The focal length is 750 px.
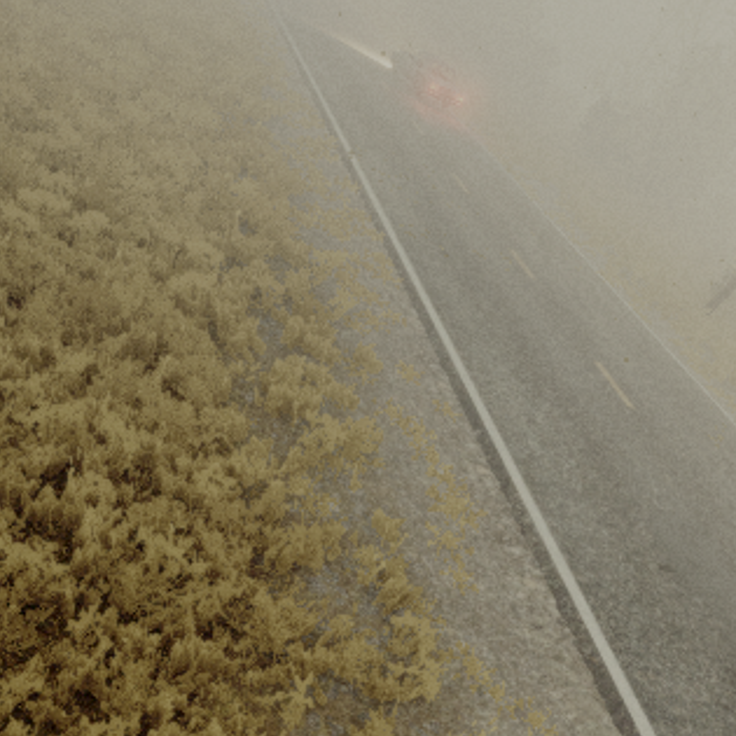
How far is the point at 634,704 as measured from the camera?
23.4 ft

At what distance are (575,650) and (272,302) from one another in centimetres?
639

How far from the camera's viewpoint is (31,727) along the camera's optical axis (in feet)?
15.8

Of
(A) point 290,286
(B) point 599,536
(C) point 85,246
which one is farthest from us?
(A) point 290,286

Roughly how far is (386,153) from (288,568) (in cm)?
1670

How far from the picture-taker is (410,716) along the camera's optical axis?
6.03m

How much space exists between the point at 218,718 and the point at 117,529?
1787mm

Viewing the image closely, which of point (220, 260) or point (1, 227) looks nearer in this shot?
point (1, 227)

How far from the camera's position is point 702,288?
25322 mm

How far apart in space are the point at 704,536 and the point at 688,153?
3026 cm

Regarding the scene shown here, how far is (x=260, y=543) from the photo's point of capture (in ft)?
22.8

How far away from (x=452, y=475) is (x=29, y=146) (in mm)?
8031

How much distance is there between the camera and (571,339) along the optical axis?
1522 cm

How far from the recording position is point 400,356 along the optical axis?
38.9 ft

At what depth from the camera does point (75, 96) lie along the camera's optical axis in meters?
14.1

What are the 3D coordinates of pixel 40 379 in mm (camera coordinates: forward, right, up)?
(7277, -3198, -152)

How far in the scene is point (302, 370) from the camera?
9522 millimetres

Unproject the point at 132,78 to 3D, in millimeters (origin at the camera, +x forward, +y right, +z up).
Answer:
(16671, -4987, 5932)

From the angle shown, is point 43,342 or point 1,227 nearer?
point 43,342

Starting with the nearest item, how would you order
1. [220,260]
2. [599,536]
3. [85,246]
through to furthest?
[599,536] < [85,246] < [220,260]

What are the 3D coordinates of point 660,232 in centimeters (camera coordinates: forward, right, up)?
(2993, 1112, 493)

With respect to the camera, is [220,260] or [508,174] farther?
[508,174]
